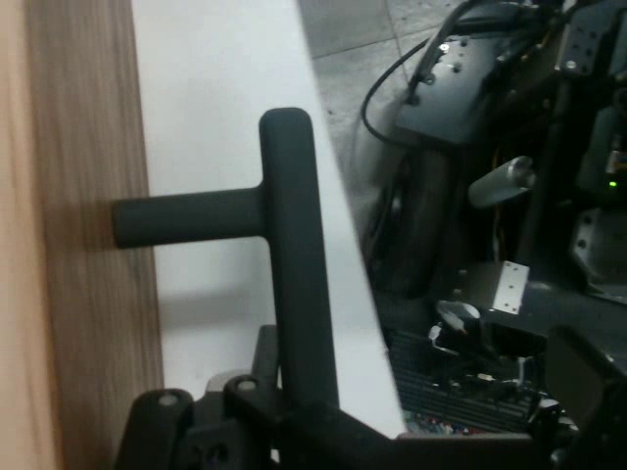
Find a black handle and give the pixel. (293, 256)
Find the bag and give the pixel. can't see any bag
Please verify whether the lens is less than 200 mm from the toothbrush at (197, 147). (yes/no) not found
